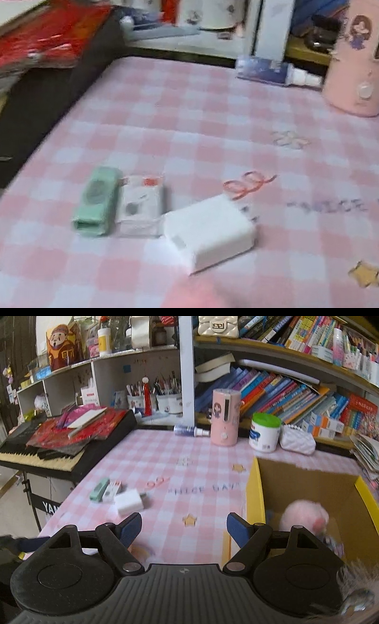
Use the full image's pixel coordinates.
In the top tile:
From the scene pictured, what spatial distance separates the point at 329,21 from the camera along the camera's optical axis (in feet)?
1.92

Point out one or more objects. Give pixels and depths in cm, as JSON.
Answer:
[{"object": "green case", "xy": [97, 200], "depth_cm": 29.1}, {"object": "white charger", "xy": [211, 236], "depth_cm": 26.2}, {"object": "pink checked table", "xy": [123, 128], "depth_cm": 41.6}, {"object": "white case", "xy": [139, 208], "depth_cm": 29.4}]

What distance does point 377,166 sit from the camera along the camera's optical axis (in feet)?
1.33

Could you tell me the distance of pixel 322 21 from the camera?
58.9cm

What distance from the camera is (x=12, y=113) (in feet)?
1.29

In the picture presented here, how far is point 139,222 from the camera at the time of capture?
284 millimetres

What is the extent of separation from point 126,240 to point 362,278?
0.570ft

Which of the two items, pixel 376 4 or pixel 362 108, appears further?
pixel 362 108

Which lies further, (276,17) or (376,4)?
(276,17)

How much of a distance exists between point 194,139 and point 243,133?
5.4 cm

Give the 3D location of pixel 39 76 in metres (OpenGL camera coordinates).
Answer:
(-0.163, 0.090, -0.430)

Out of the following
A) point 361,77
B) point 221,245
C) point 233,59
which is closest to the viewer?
point 221,245

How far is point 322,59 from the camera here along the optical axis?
1.882ft

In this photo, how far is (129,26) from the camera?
66.0 centimetres

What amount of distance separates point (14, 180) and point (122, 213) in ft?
0.38

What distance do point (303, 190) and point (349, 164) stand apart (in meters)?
0.08

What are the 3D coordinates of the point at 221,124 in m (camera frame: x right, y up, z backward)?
(0.033, 0.032, -0.442)

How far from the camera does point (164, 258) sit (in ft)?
0.90
